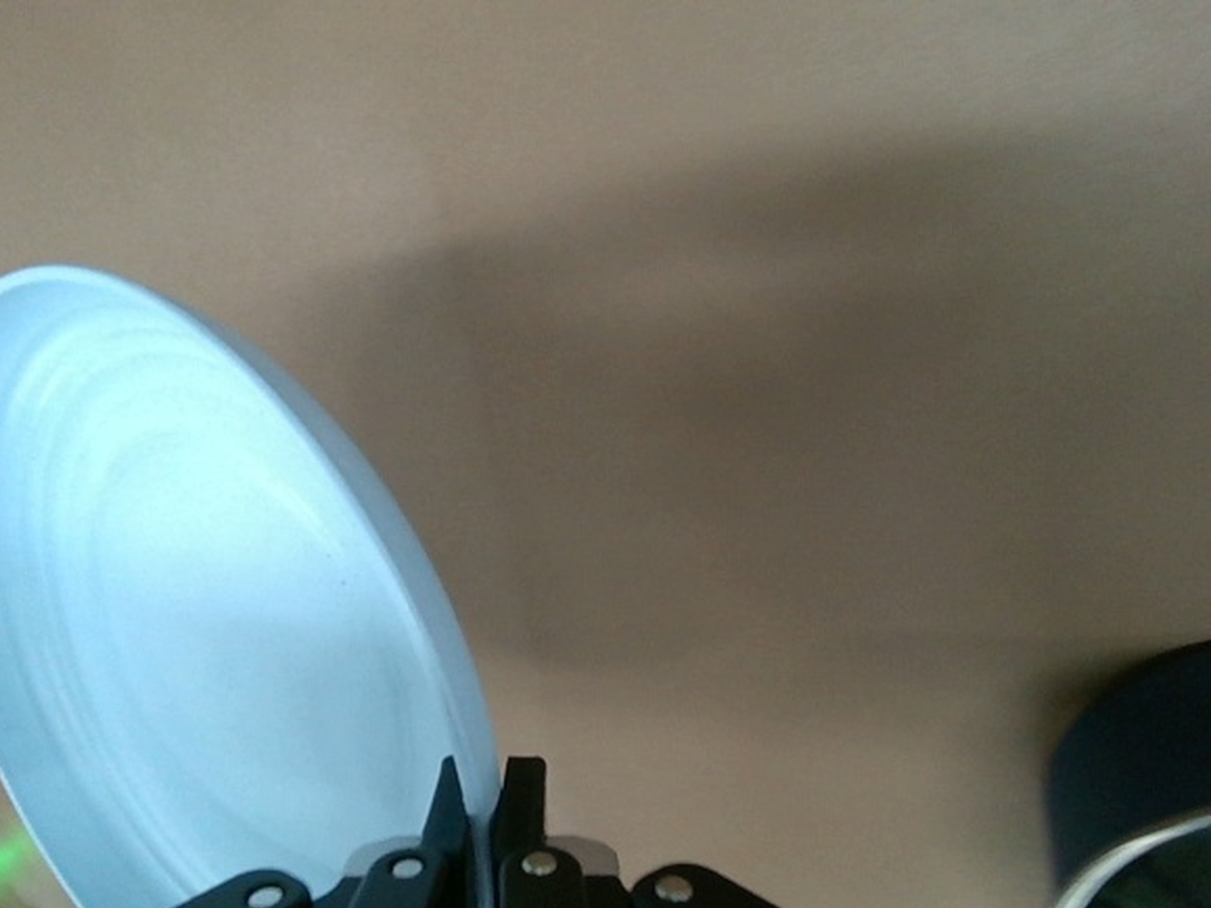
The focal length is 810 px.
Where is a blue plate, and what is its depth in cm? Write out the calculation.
Location: (214, 664)
Opposite edges: (41, 268), (309, 886)
Span in pixels = sqrt((309 - 41)^2 + (886 - 268)^2) = 674 px
Physical span: about 16.8 cm
Distance from the camera = focal length * physical span / span in pixels = 810 * 16.8 / 674 = 20.2 cm
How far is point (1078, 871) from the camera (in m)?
0.254
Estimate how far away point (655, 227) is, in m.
0.318
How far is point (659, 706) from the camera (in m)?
0.410
